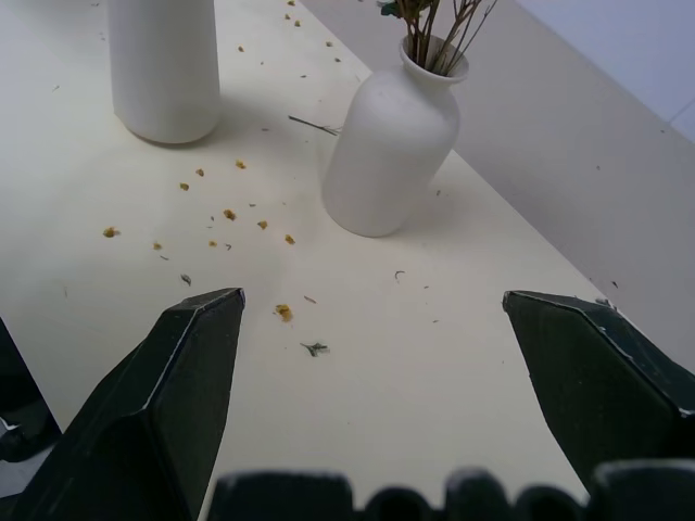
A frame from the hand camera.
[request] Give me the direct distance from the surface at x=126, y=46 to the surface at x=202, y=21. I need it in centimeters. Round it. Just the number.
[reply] 5
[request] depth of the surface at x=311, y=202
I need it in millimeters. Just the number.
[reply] 352
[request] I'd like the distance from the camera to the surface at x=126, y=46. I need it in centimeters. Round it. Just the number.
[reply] 28
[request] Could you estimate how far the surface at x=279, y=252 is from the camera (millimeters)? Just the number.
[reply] 316
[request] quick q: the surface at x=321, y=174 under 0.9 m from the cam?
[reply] Yes
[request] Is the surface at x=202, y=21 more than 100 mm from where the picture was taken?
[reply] Yes
